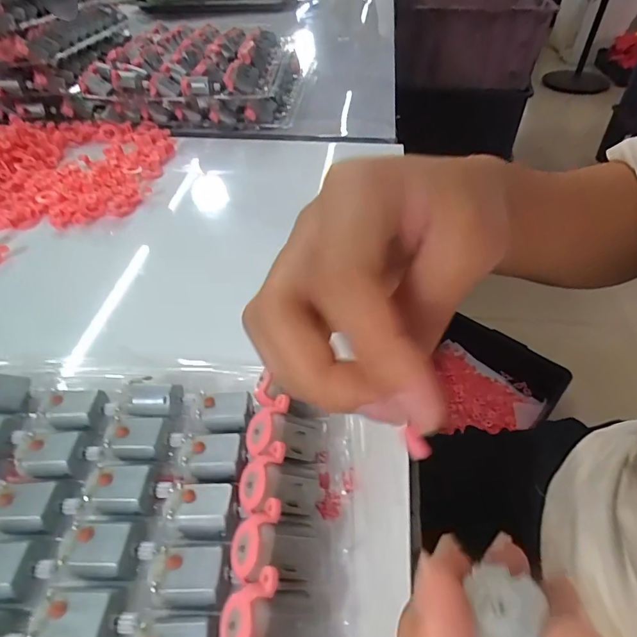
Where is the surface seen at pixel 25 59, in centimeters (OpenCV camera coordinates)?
(-28.0, -24.9, 41.3)

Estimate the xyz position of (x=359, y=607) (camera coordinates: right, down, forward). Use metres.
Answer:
(0.015, 0.105, 0.157)

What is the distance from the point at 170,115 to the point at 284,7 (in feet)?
2.101

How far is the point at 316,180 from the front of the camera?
0.475m

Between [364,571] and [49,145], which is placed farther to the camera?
[49,145]

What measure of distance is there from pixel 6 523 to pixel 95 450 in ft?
0.126

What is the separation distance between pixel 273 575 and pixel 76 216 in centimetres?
29.8

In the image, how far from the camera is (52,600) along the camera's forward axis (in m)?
0.146

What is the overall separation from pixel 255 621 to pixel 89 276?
0.993ft

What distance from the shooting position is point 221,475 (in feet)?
0.589

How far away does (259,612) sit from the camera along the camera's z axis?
0.433 feet

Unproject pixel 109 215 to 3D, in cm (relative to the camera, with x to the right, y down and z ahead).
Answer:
(-16.0, -7.9, 33.1)

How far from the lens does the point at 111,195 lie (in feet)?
1.115

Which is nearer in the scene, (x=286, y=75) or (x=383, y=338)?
(x=383, y=338)

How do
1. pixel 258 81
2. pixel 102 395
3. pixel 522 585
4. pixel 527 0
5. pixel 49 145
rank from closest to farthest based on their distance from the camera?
pixel 522 585
pixel 102 395
pixel 49 145
pixel 258 81
pixel 527 0

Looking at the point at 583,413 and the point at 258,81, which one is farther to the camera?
the point at 583,413

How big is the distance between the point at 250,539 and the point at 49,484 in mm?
90

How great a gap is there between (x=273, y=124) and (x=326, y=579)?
0.416 meters

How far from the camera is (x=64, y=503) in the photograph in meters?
0.173

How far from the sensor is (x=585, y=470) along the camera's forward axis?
32.0cm

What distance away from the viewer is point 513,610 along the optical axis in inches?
3.52

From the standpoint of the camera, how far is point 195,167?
18.57 inches

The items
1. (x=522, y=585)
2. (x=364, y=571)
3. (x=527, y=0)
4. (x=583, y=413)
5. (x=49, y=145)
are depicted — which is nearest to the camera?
(x=522, y=585)
